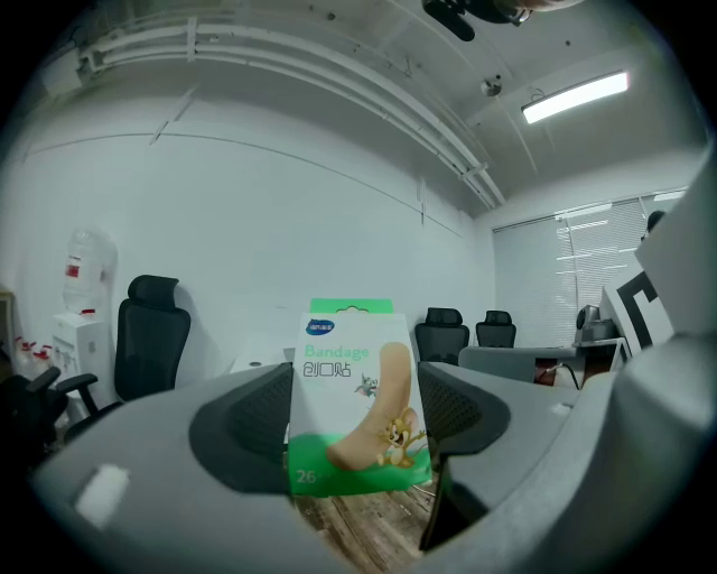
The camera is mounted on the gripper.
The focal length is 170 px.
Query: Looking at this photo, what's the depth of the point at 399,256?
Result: 147.2 cm
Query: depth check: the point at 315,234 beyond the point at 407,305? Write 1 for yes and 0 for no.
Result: 0
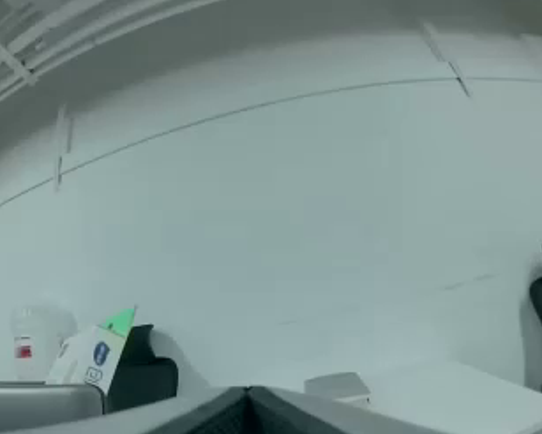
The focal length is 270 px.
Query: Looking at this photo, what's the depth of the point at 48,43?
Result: 123.9 cm
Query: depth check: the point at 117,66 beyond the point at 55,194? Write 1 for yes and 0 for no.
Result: 1
